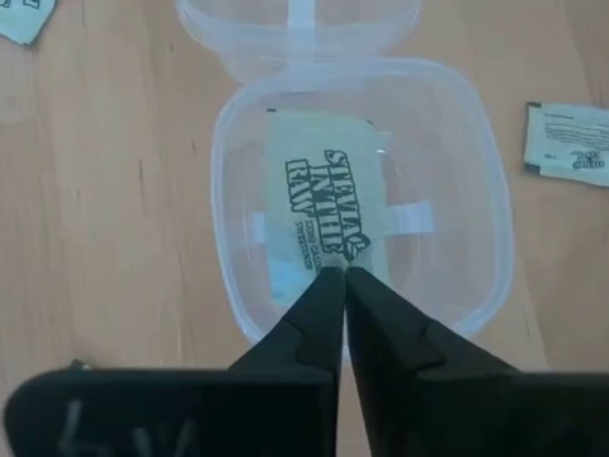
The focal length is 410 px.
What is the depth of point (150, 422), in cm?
3.3
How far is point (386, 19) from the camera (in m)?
0.187
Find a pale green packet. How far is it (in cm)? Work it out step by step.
Position in the image: (598, 146)
Edge pixels: (598, 184), (606, 110)
Size in pixels = sqrt((606 - 598)^2 + (184 - 110)^2) = 74 px
Real size ≈ 3.4 cm
Depth = focal length * real size / size in pixels = 410 * 3.4 / 74 = 18.8 cm
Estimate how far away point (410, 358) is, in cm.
6.2
